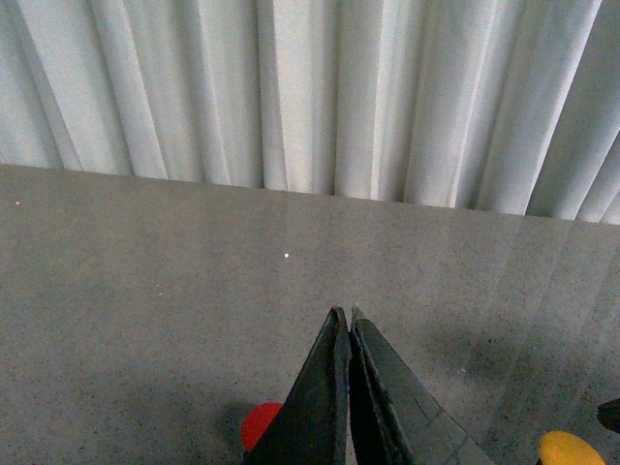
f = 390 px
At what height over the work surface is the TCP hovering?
The drop is 24.0 cm.
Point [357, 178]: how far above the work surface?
It's 5.2 cm up.
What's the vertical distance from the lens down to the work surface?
The camera is at 31.0 cm.
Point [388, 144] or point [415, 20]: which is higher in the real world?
Point [415, 20] is higher.
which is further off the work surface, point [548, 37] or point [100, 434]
Point [548, 37] is higher.
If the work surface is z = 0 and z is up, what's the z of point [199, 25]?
It's 28.9 cm up.
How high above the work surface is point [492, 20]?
It's 30.0 cm up.
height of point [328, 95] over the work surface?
Its height is 18.7 cm.
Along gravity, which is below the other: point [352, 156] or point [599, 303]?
It's point [599, 303].
